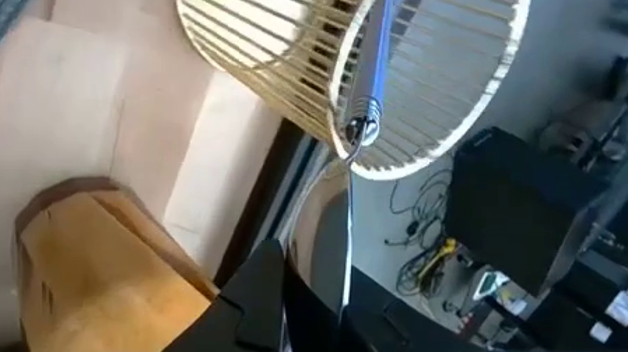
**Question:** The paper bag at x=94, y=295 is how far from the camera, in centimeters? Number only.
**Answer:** 15.2

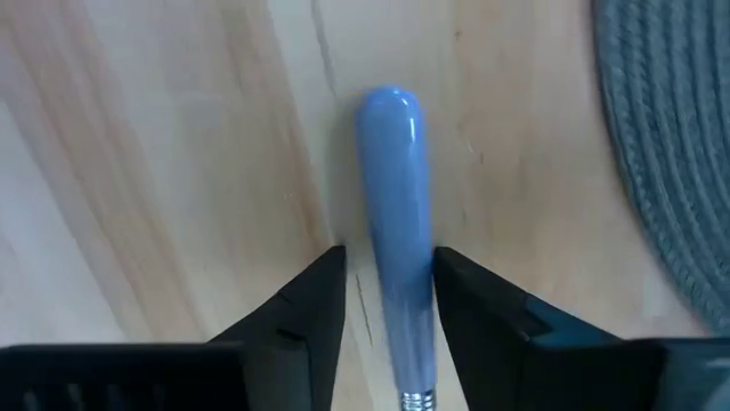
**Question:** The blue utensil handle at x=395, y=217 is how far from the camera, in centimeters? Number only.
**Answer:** 9.7

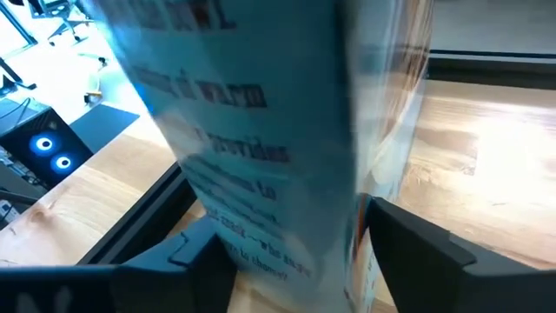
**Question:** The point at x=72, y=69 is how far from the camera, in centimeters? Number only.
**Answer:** 247.3

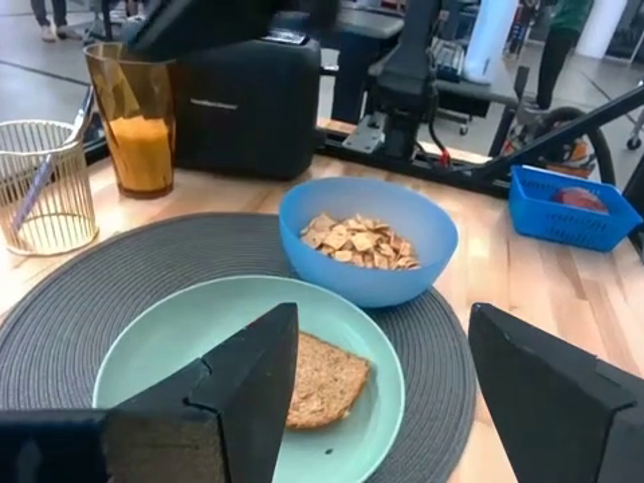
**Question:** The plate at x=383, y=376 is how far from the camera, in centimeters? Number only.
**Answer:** 31.2

